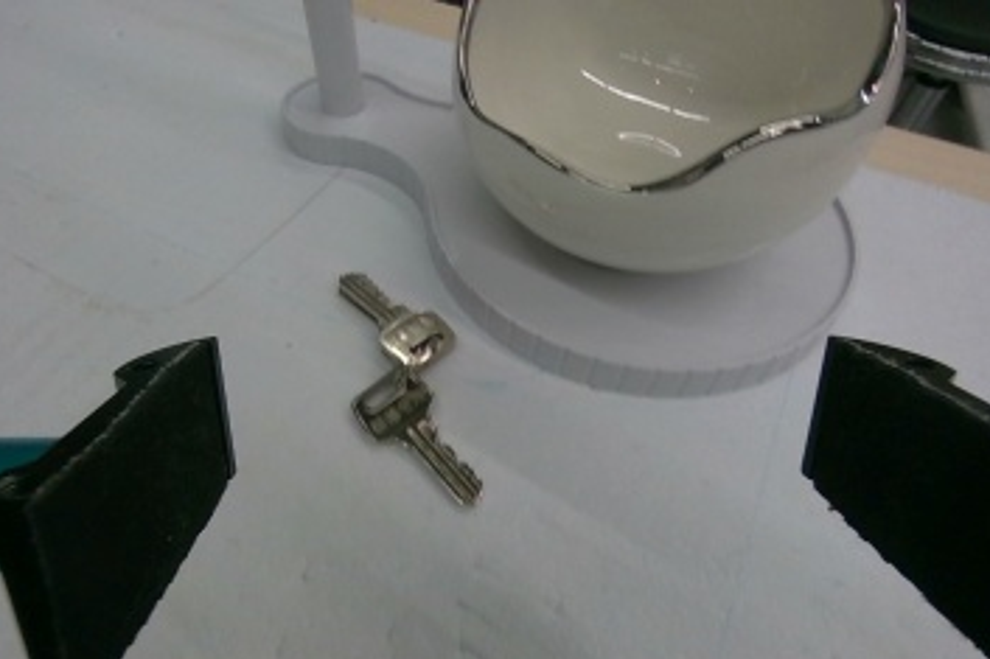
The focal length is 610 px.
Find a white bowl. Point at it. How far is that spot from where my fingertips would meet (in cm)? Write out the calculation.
Where the fingertips would meet: pixel (499, 371), depth ≈ 11.2 cm
White bowl: pixel (668, 113), depth ≈ 24.7 cm
Ahead = object depth − fingertip depth = 24.7 − 11.2 = 13.5 cm
Right of the fingertips ≈ 8.0 cm
Down from the fingertips ≈ -9.7 cm
Straight-line distance = √(ahead² + right² + down²) = √(13.5² + 8.0² + (-9.7)²) = 18.4 cm
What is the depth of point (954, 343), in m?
0.222
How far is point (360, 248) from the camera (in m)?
0.248
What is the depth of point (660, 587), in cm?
16.8
